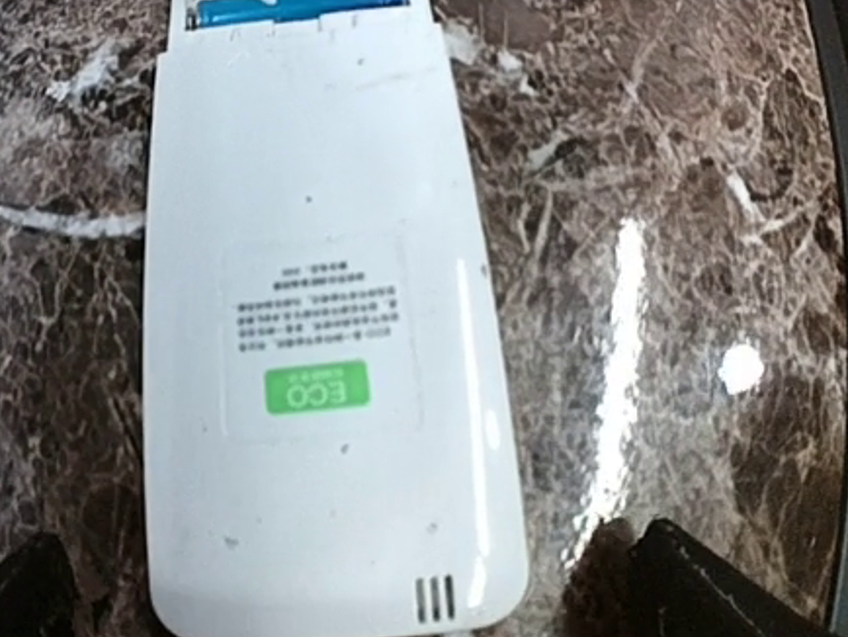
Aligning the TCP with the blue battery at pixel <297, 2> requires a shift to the left.
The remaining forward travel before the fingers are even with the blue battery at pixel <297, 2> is 7 centimeters.
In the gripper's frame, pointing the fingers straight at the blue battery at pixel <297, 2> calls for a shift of 1 centimeter left and 7 centimeters up.
